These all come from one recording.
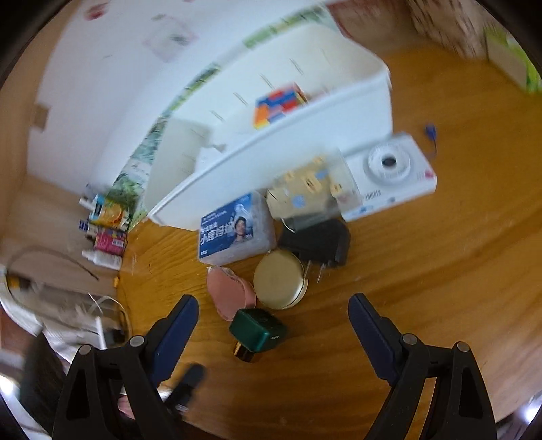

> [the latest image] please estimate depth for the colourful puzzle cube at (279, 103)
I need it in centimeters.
Around 18.9 centimeters.
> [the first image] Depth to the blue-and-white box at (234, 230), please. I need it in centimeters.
Around 20.4 centimeters.
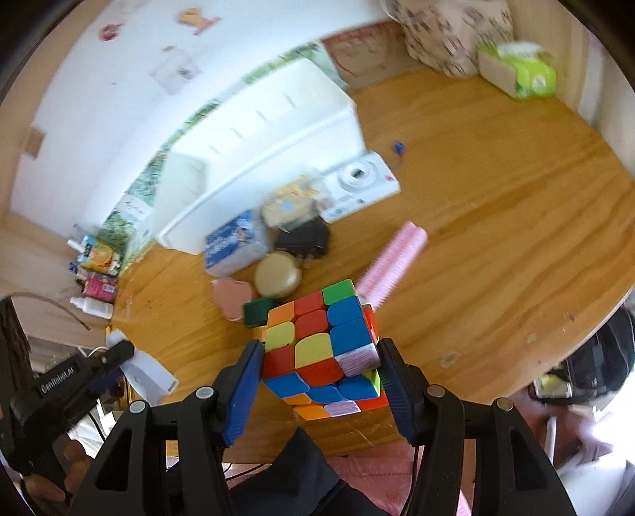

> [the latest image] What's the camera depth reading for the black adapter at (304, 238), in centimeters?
Around 24.5 centimeters.
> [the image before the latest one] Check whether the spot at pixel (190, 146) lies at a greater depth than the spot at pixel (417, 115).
Yes.
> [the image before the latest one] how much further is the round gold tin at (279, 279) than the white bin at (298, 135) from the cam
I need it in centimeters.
Around 3.2 centimeters.
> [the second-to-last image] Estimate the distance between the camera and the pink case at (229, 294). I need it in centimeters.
Around 21.0 centimeters.
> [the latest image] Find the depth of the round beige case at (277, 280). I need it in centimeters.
Around 25.7 centimeters.
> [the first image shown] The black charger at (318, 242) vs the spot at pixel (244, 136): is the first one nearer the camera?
Yes.
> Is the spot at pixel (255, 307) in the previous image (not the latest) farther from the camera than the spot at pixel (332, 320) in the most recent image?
Yes.
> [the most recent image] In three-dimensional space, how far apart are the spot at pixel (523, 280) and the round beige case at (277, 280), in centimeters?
Around 25.0 centimeters.
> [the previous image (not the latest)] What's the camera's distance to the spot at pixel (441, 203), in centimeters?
Around 13.3 centimeters.
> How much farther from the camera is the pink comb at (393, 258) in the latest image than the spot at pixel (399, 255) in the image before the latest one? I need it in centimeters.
6.1 centimeters.
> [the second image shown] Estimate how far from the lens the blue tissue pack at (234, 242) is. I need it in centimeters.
Around 27.5 centimeters.
